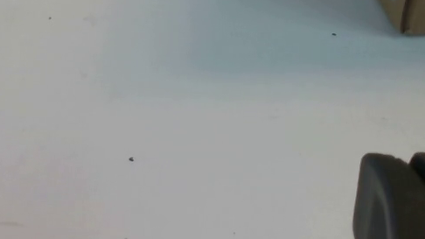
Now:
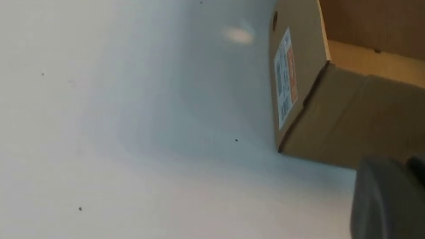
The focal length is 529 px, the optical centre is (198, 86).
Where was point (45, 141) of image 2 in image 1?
[65, 89]
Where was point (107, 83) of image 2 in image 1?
[136, 11]
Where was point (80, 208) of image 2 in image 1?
[130, 160]
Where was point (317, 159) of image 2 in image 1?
out of view
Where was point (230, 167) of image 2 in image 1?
[336, 67]
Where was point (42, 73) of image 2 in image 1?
[48, 18]
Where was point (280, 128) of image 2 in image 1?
out of view
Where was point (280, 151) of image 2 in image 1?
[403, 30]
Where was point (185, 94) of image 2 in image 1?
[244, 0]
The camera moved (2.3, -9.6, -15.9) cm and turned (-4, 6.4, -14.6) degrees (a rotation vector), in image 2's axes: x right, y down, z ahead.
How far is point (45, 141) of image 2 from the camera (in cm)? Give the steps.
In image 1: (65, 89)
Lens distortion: small
With the camera's turn undone = (65, 89) rotated by (4, -6.4, 14.6) degrees = (8, 9)
Disparity in y = 9 - 141 = -132 px
Pixels from centre = 9 - 86 = -77 px
Depth = (focal length * move down - pixels from centre * move ahead) / disparity = (529 * (-9.6) - (-77) * (-15.9)) / (-132) = (-5078.4 - 1224.3) / (-132) = -6302.7 / (-132) = 47.7 cm
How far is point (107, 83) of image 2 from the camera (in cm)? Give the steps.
In image 1: (136, 11)
Lens distortion: small
With the camera's turn undone = (136, 11) rotated by (4, -6.4, 14.6) degrees = (101, -50)
Disparity in y = -50 - 83 = -133 px
Pixels from centre = -50 - 86 = -136 px
Depth = (focal length * move down - pixels from centre * move ahead) / disparity = (529 * (-9.6) - (-136) * (-15.9)) / (-133) = (-5078.4 - 2162.4) / (-133) = -7240.8 / (-133) = 54.4 cm
